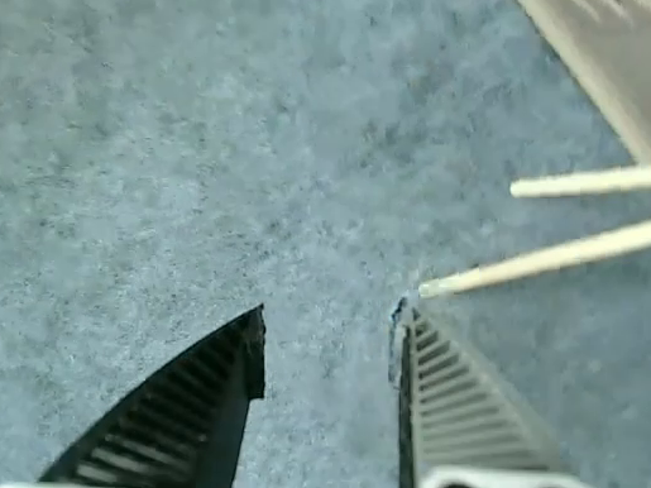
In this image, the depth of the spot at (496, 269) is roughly 19 cm.
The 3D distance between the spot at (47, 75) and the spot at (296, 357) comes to 13 cm.
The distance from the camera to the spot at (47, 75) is 17 cm.
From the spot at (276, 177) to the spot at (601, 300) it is 12 cm.
